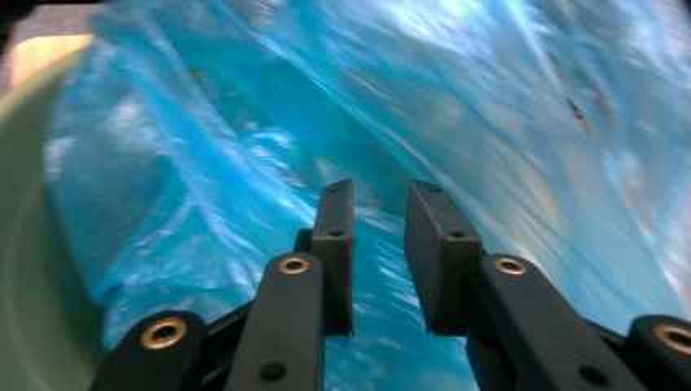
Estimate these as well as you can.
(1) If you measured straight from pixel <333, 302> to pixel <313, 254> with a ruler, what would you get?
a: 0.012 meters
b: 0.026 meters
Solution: a
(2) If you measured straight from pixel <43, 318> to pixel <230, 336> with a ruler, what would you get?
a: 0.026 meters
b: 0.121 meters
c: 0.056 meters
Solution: b
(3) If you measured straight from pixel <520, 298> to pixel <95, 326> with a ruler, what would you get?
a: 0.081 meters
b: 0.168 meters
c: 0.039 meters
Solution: b
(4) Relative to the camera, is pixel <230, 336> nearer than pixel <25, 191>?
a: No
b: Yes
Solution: b
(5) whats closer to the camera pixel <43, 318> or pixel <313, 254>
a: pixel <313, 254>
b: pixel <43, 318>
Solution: a
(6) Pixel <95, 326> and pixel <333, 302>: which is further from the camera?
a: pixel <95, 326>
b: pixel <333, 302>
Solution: a
